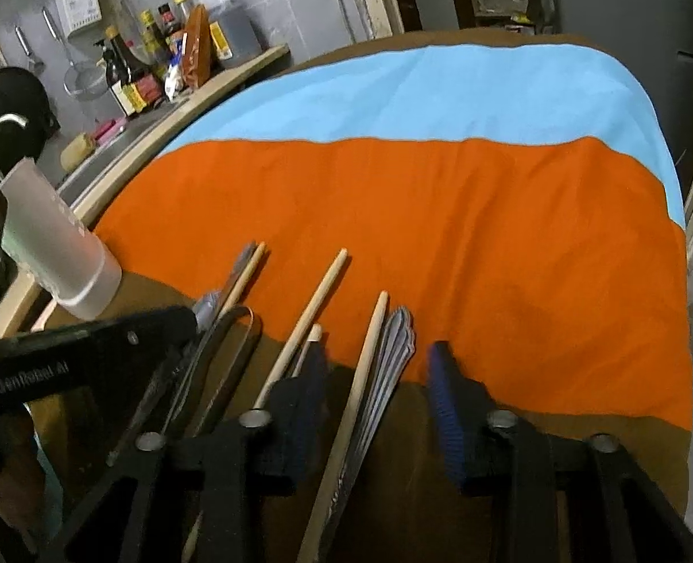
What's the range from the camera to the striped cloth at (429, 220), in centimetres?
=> Roughly 17.3 centimetres.
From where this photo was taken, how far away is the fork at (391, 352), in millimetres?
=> Somewhere near 135 millimetres.
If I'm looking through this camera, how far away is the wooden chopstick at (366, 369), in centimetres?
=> 12.9 centimetres.
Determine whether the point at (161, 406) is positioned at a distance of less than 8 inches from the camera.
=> Yes
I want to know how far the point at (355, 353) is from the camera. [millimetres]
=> About 141 millimetres.
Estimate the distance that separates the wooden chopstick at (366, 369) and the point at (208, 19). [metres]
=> My estimate is 0.796 metres.
